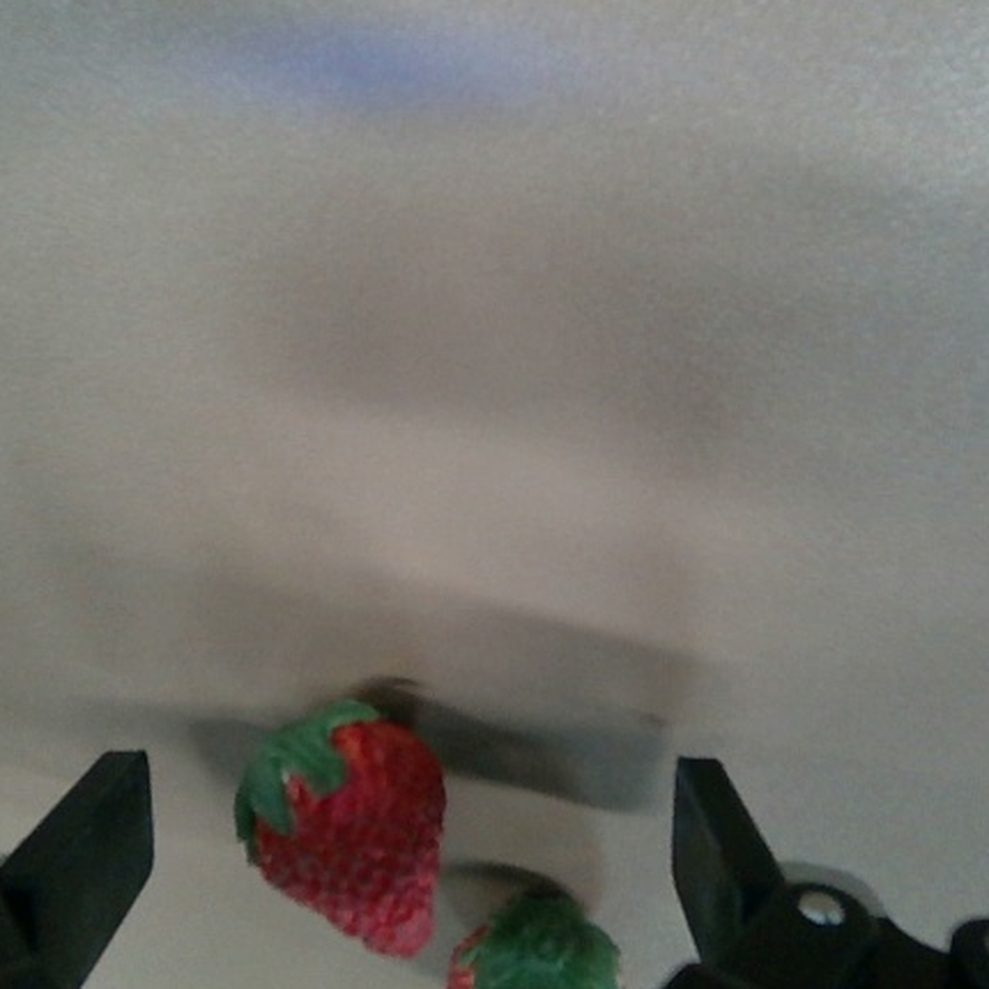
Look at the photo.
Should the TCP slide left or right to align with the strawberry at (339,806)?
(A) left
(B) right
(A) left
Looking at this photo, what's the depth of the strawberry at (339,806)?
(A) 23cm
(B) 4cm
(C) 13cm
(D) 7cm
(C) 13cm
